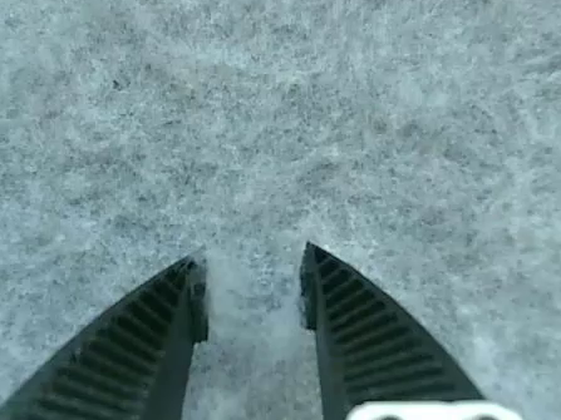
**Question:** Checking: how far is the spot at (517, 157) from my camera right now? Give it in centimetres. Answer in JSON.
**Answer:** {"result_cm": 13.5}

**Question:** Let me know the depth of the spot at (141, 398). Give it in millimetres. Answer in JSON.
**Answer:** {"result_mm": 86}

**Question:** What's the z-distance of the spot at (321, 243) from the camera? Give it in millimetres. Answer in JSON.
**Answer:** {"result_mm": 134}

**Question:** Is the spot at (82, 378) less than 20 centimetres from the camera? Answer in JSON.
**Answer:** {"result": true}

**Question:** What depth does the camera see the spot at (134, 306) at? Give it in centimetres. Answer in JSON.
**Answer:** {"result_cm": 10.7}

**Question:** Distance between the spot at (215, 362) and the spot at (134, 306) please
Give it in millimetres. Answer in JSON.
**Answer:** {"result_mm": 33}

